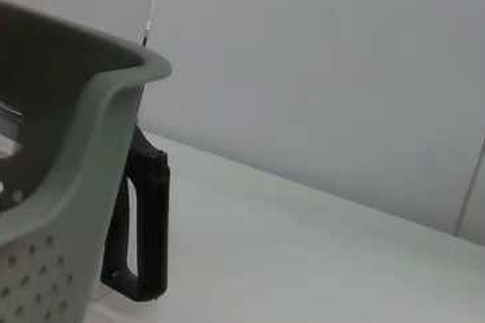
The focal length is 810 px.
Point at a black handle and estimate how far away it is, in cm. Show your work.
Location: (149, 173)
Opposite edges: (133, 299), (138, 129)
Size in pixels = sqrt((138 - 133)^2 + (299 - 129)^2) = 170 px
Physical size ≈ 10.2 cm
Depth = focal length * physical size / size in pixels = 810 * 10.2 / 170 = 48.6 cm
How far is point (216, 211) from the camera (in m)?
0.726
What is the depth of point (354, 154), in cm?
87.7
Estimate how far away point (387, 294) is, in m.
0.648
